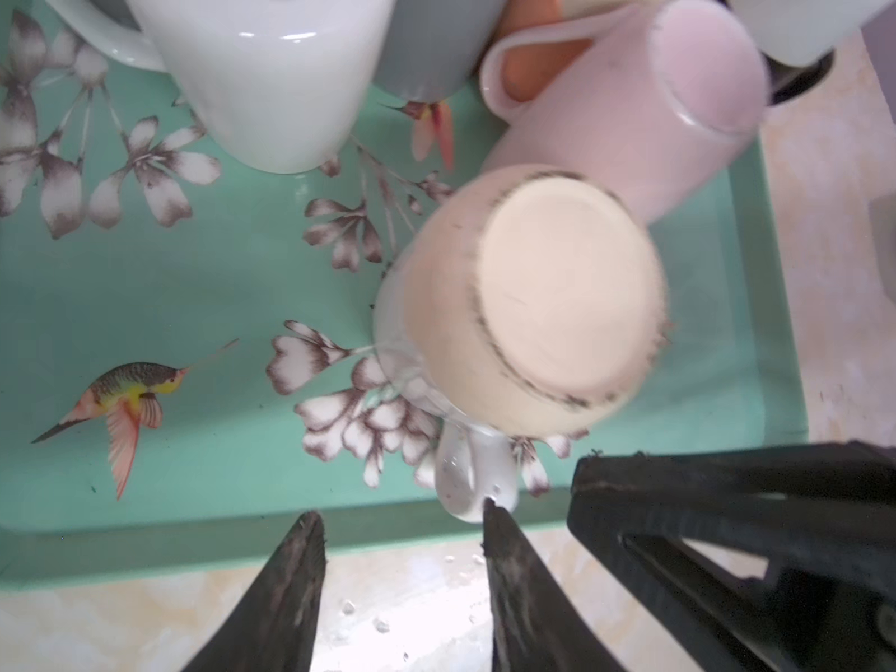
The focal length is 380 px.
Compared with the spot now at the image centre, does the handle located at (109, 36) slip out of the picture later or earlier when the camera turns right? Answer: earlier
If you stood in front of the camera looking at it, would the handle located at (109, 36) be on your right? Answer: yes
